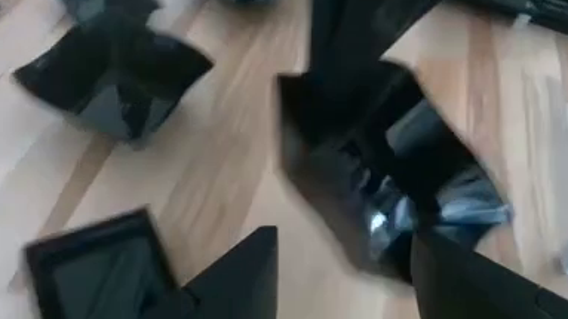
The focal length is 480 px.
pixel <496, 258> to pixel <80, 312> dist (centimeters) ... 24
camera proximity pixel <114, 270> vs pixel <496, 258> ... pixel <114, 270>
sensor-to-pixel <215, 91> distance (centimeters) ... 34
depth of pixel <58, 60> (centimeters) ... 29
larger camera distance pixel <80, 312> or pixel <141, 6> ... pixel <141, 6>
